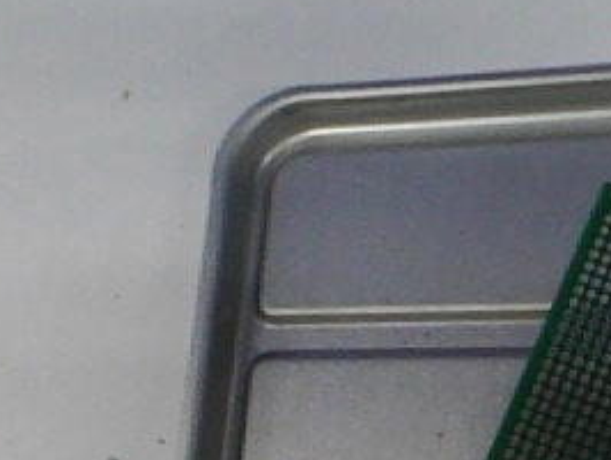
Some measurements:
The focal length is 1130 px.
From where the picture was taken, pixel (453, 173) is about 23 centimeters away.
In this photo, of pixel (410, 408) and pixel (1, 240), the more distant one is pixel (1, 240).
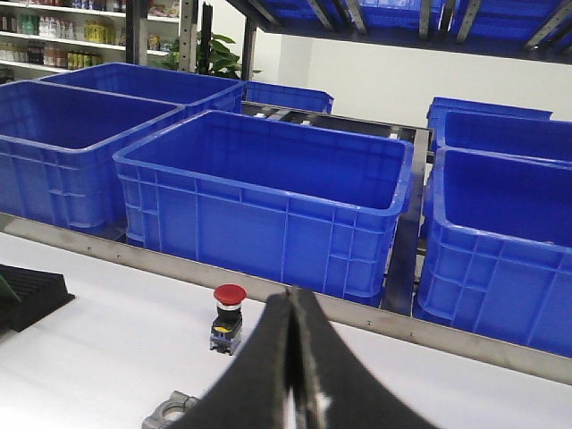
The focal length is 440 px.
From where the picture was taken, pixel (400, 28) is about 218 centimeters away.
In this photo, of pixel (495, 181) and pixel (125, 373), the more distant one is pixel (495, 181).
